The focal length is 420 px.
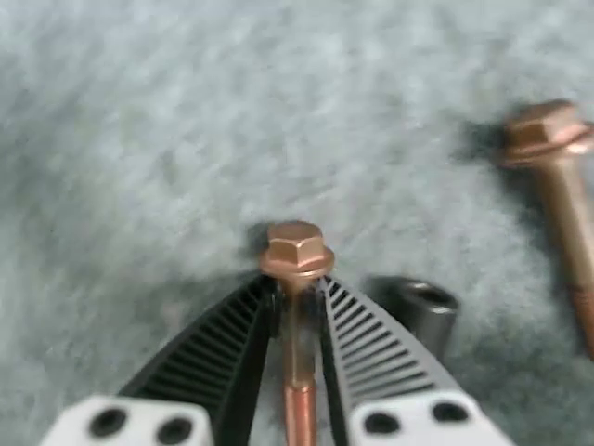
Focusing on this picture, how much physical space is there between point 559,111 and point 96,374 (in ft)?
0.485

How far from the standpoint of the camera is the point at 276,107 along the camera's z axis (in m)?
0.106

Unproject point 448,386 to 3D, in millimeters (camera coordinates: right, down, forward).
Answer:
(30, 31, 81)

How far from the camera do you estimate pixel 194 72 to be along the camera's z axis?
0.106 meters

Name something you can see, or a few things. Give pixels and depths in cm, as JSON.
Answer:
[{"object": "copper bolt", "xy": [298, 249], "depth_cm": 10.5}]

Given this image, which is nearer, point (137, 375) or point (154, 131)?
point (137, 375)

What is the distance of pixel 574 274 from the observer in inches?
4.19

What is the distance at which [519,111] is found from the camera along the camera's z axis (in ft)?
0.329

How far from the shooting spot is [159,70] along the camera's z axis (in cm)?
10.7

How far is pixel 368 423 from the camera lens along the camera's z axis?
0.076m

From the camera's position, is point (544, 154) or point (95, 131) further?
point (95, 131)

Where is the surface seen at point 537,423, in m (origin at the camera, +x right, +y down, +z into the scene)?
(0.072, 0.059, 0.125)

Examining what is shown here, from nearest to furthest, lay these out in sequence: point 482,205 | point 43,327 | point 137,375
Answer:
point 137,375 < point 482,205 < point 43,327

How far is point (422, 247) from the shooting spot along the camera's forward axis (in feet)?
0.370

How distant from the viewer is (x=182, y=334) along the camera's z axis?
9.9cm

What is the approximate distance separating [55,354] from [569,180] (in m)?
0.154

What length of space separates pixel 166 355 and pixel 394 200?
0.220ft

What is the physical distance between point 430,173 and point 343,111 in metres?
0.027
